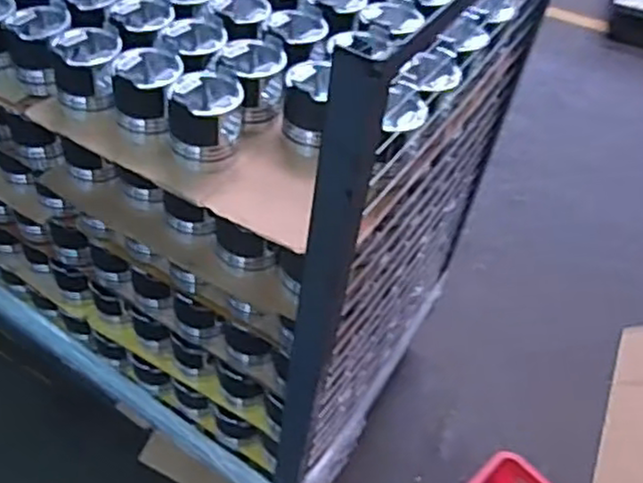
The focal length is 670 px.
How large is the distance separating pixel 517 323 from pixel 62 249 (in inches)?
57.47

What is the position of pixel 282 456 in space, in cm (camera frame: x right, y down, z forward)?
(-6.7, 35.4, 111.4)

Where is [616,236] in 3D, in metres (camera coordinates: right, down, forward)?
(0.892, -0.017, 2.184)

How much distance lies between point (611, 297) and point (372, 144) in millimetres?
1720

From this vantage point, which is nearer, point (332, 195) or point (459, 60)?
point (332, 195)

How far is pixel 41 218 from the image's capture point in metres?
1.162

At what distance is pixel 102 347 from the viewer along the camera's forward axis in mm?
1337

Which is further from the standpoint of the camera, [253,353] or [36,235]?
[36,235]

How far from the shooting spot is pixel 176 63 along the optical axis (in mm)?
918

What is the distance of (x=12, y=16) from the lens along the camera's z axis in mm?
955

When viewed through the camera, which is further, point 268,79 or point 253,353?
point 253,353

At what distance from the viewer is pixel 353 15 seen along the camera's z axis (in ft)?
3.517

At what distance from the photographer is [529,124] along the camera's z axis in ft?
8.090

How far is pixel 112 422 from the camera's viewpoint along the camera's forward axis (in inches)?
64.56

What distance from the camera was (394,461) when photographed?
1579 mm

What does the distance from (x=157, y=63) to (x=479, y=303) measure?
149.0 centimetres

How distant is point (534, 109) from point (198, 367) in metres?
1.786

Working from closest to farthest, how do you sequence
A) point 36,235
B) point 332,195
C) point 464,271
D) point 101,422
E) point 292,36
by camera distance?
point 332,195 < point 292,36 < point 36,235 < point 101,422 < point 464,271

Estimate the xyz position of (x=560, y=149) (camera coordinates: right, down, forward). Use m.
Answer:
(0.802, -0.316, 2.403)

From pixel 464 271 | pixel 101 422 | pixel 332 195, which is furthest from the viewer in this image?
pixel 464 271

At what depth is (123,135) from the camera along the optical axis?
0.947 metres

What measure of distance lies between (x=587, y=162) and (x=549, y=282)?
18.52 inches

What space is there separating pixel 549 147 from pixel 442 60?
1.563 m
